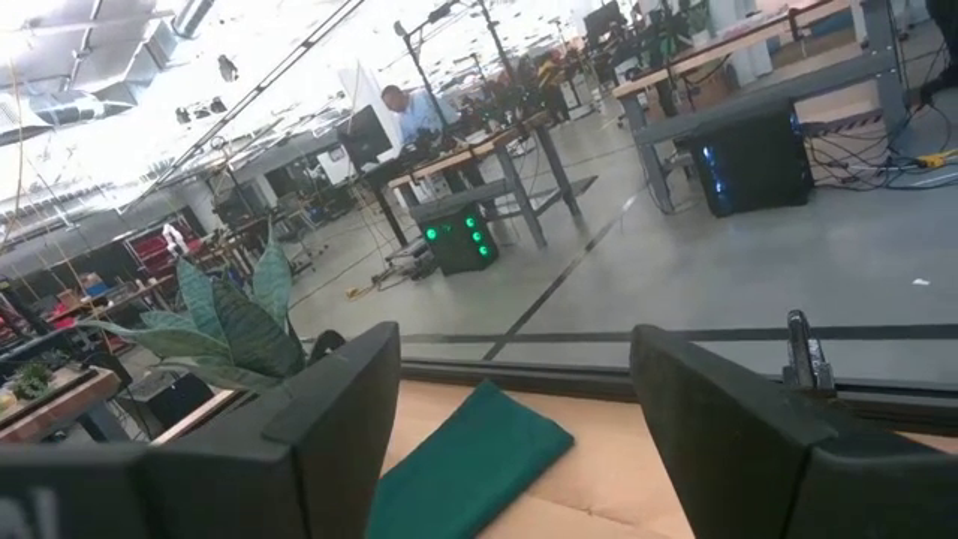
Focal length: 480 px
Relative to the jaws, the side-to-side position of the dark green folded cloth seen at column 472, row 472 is 1.5 centimetres to the left.
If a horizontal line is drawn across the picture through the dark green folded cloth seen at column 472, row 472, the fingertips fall above it.
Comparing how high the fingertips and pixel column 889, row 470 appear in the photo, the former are higher.
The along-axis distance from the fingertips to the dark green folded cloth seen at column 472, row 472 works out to 18.6 centimetres.
